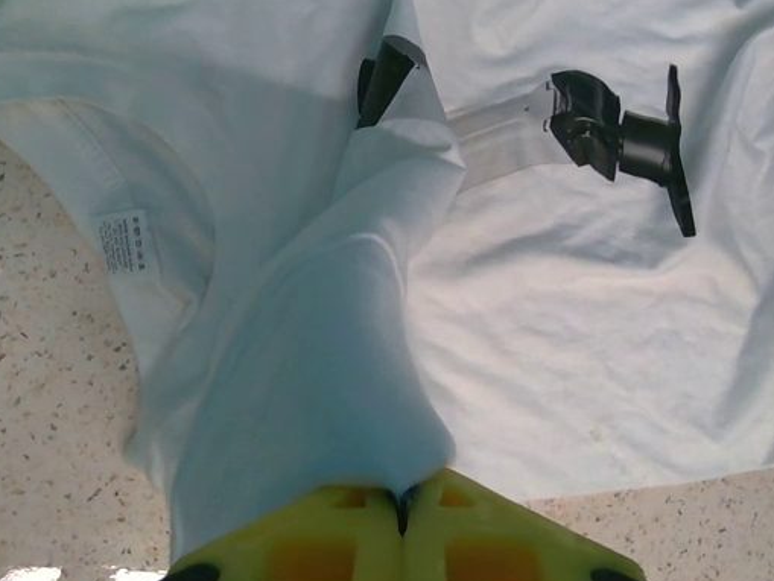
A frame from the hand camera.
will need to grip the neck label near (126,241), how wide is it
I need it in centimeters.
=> 2.0 centimeters
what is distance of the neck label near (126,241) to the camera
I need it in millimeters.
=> 263 millimeters
